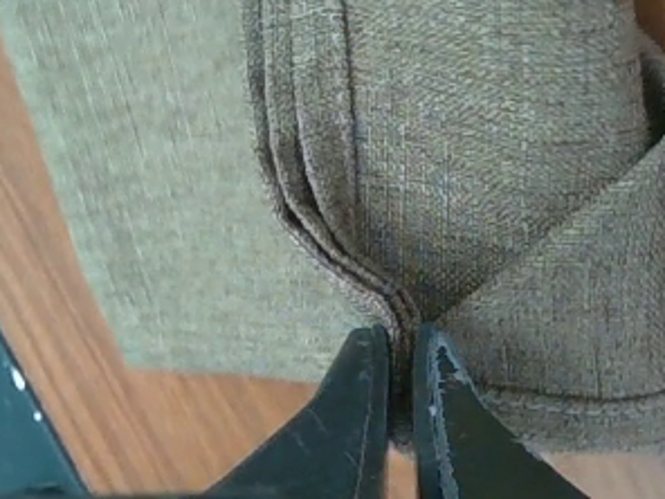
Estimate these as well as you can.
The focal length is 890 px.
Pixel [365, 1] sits 162 mm from the camera.
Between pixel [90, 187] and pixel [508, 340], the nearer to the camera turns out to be pixel [508, 340].
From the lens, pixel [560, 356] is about 152 mm away.
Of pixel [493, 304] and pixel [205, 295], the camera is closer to pixel [493, 304].
